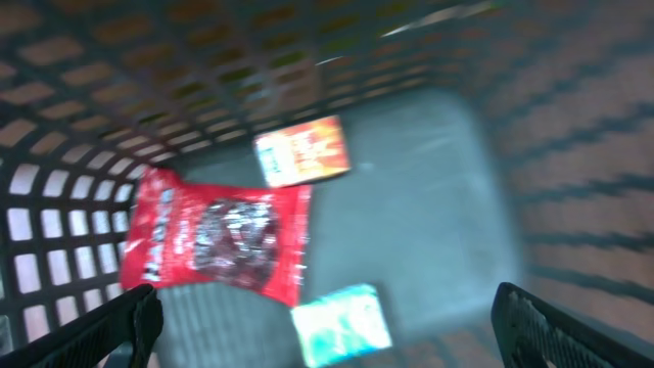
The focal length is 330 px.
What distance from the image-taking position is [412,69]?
288mm

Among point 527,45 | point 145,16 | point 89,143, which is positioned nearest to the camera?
point 145,16

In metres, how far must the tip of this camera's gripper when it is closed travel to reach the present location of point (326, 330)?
0.220

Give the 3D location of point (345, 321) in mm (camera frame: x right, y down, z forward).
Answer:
(16, 121, 295)

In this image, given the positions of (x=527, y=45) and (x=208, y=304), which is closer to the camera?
(x=527, y=45)

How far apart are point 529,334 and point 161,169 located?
335mm

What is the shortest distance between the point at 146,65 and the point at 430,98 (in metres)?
0.259

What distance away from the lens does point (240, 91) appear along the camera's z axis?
24.5 centimetres

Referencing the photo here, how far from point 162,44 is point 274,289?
0.220 metres

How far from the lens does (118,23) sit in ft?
0.513

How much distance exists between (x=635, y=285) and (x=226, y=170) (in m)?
0.334

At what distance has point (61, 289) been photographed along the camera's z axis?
238 mm

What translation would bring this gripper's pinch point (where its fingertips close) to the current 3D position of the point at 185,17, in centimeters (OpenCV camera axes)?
(-7.0, -11.7, 6.9)

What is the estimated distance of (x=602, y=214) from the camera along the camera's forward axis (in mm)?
214

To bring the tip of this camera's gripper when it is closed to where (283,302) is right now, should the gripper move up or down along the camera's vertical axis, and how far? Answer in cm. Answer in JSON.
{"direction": "down", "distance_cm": 7.5}

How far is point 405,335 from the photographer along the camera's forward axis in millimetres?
307

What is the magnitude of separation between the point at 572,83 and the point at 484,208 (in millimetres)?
148

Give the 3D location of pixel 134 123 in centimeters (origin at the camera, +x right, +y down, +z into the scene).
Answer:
(-14.4, -4.6, 24.6)

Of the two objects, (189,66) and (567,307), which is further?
(567,307)

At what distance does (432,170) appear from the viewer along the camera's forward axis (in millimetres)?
333

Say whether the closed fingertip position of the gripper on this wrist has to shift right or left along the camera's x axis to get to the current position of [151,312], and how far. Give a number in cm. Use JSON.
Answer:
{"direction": "left", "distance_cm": 4.8}

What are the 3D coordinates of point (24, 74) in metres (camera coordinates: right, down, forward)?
(-0.157, -0.057, 0.170)

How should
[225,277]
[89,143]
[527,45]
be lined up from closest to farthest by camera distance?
[527,45]
[89,143]
[225,277]

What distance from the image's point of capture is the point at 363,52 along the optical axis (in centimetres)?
24.1

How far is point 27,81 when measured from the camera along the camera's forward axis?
0.574 ft

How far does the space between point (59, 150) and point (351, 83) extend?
0.739 feet

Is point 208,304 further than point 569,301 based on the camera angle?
Yes
